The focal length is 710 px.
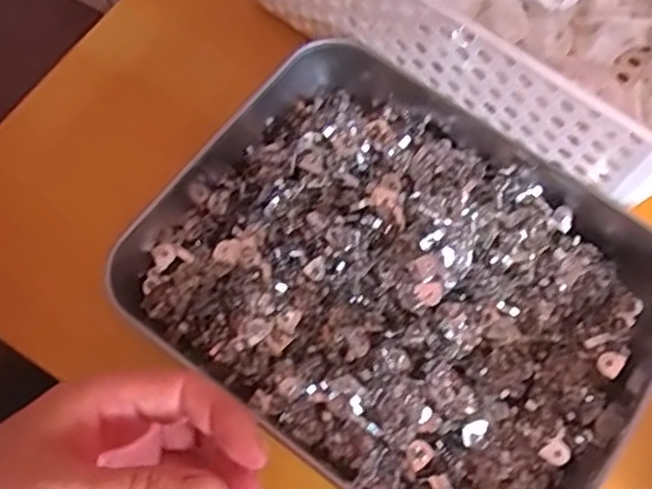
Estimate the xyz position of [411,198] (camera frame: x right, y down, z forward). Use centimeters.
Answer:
(4.6, -2.5, 38.2)

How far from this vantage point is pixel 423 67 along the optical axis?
0.38 meters

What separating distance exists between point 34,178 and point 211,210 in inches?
4.93

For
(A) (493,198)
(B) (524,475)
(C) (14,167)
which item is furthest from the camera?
(C) (14,167)

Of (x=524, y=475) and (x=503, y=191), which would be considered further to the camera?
(x=503, y=191)

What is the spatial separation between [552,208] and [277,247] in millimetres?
152

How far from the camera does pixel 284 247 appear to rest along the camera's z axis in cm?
38.7

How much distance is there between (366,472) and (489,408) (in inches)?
2.73

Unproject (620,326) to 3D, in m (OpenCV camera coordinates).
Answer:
(0.159, 0.044, 0.382)

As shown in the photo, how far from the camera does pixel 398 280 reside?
373 millimetres

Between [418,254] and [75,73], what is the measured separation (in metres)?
0.24

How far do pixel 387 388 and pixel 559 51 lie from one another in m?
0.23

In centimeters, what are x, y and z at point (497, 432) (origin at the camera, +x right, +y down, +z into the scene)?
(8.4, 9.3, 34.8)

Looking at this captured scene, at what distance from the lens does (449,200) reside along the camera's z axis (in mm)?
377

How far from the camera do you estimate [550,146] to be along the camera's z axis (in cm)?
36.3

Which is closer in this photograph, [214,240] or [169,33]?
[214,240]

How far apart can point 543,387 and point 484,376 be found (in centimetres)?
3.1

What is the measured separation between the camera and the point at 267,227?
1.278 feet

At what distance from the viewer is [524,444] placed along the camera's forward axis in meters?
0.35

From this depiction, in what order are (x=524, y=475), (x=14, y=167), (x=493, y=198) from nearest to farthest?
1. (x=524, y=475)
2. (x=493, y=198)
3. (x=14, y=167)

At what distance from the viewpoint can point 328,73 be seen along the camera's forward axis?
1.382ft

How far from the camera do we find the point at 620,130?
1.039ft

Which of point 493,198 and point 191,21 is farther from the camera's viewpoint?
point 191,21
